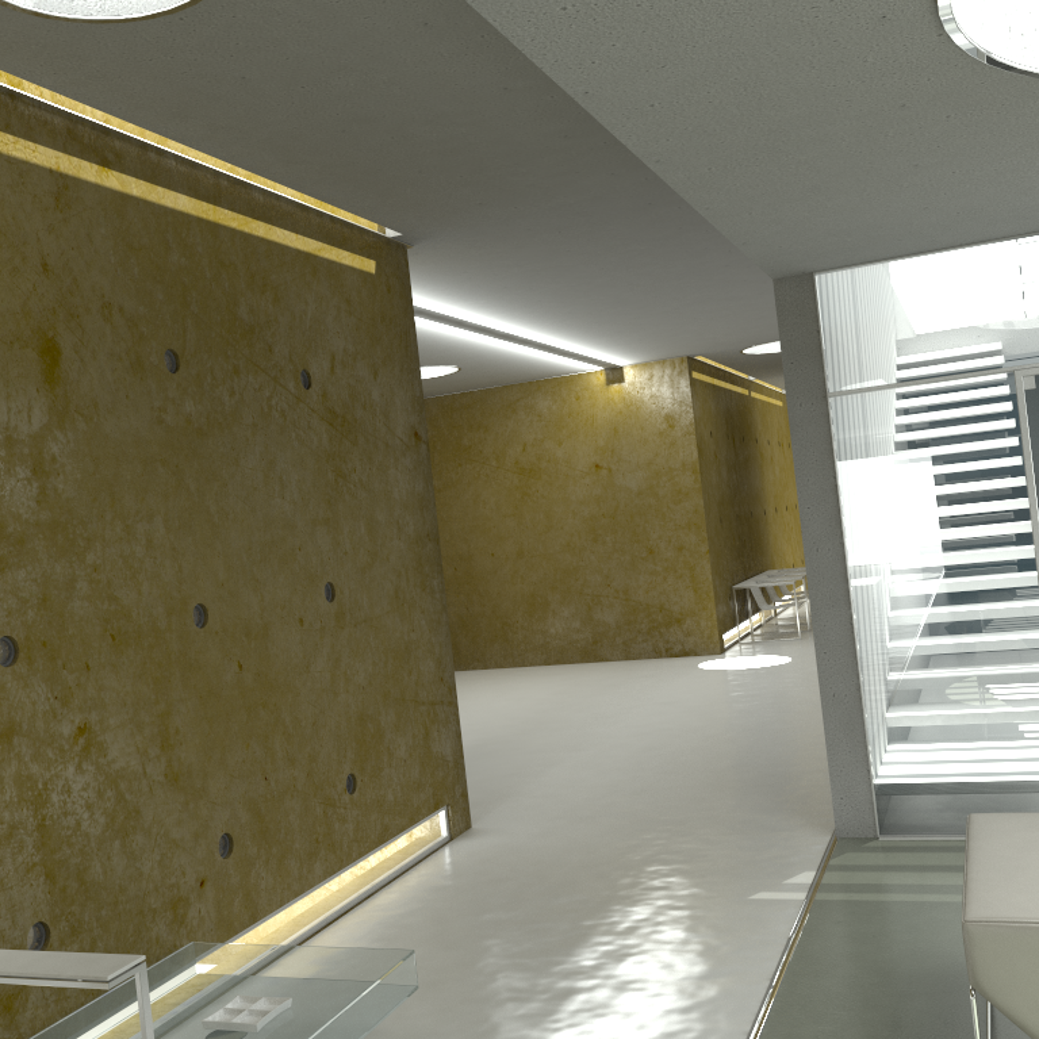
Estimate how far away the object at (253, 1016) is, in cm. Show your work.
Edge pixels: (202, 1024), (292, 1000)
Real size ≈ 27.4 cm
Size in pixels = sqrt((292 - 202)^2 + (1024 - 1000)^2) = 93 px
Focal length ≈ 1200 px
Depth = focal length * real size / size in pixels = 1200 * 27.4 / 93 = 353.5 cm
